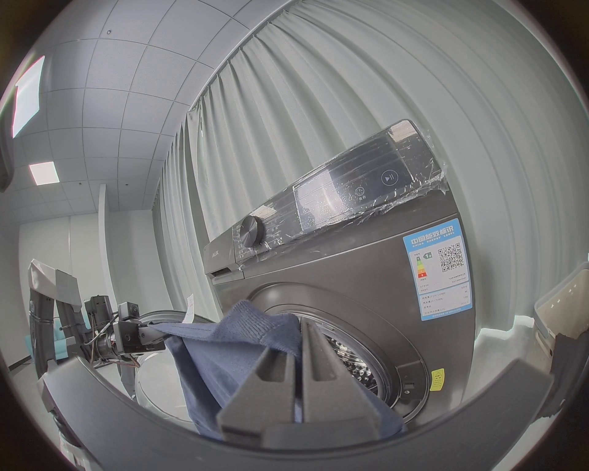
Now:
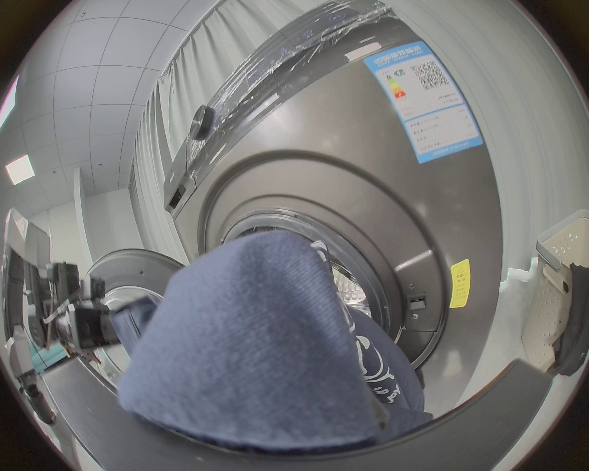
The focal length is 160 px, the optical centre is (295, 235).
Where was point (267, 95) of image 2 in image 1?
[318, 241]
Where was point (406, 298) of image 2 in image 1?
[402, 382]
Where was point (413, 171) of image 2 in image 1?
[417, 324]
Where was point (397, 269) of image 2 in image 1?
[397, 367]
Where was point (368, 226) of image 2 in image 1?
[382, 344]
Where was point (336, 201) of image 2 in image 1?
[363, 327]
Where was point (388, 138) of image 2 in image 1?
[405, 303]
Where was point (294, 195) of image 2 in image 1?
[332, 315]
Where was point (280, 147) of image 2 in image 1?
[327, 286]
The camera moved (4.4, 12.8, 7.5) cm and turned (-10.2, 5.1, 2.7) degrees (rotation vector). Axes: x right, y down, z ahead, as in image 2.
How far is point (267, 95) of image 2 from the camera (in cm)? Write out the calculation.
Same point in image 1: (318, 241)
Lens distortion: too large to triangulate
Estimated depth ≈ 14.3 cm
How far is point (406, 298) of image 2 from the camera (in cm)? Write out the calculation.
Same point in image 1: (402, 382)
Lens distortion: too large to triangulate
Estimated depth ≈ 14.7 cm
